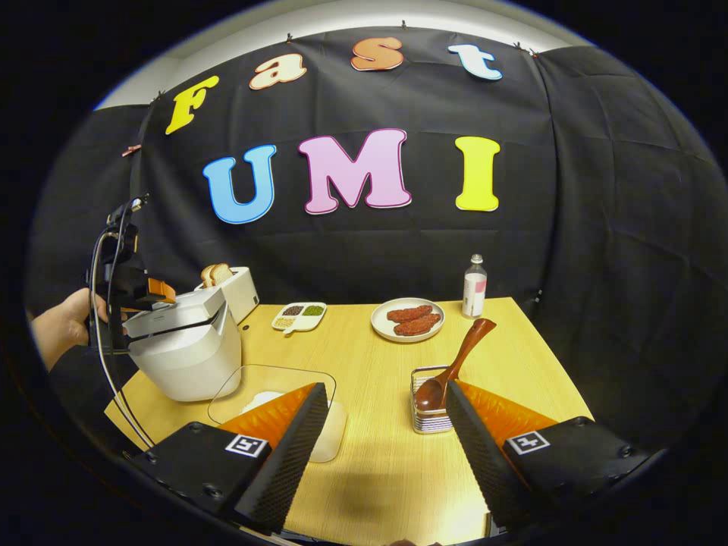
The camera sees point 372,386 at a depth of 43.2 cm.
Comparing point 428,349 and point 366,192, the smaller distance from the camera belongs to point 428,349.
In terms of distance to the camera, between point 348,360 and point 319,309 the larger belongs to point 319,309.
A string stretched from point 428,349 to point 230,271 would measure 66.4 cm.
